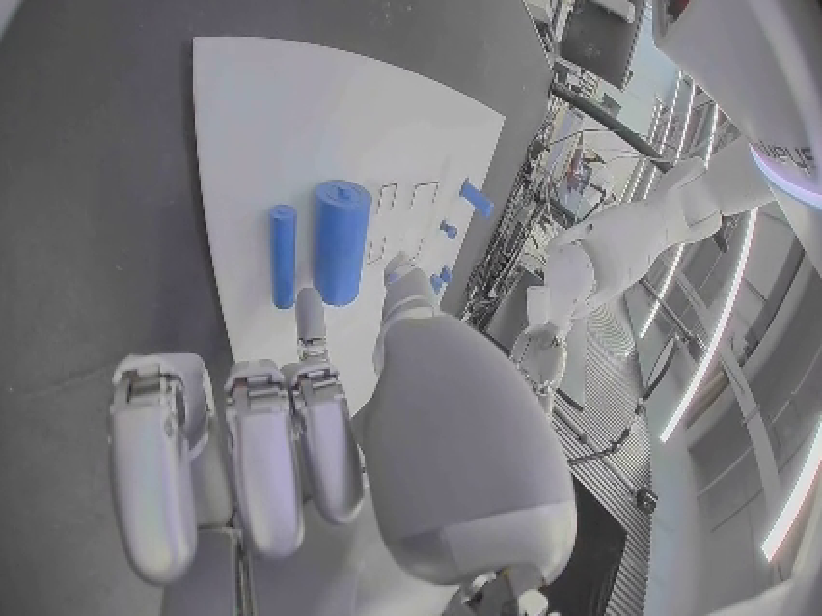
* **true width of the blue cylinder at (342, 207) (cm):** 2.8
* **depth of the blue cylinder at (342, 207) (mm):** 131
